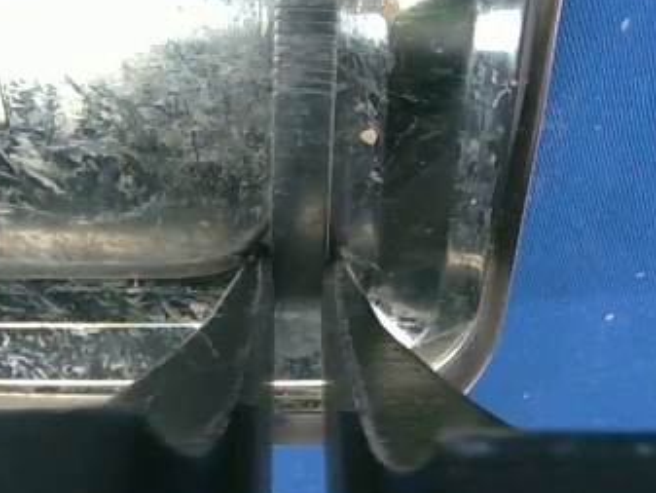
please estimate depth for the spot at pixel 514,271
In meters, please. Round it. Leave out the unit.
0.15
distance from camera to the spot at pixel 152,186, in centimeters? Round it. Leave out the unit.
13
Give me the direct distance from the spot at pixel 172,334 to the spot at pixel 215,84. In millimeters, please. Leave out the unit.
56
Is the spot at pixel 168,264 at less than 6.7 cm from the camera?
No.
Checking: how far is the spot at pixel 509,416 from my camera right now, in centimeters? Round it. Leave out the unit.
17
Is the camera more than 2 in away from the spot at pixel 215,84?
Yes.
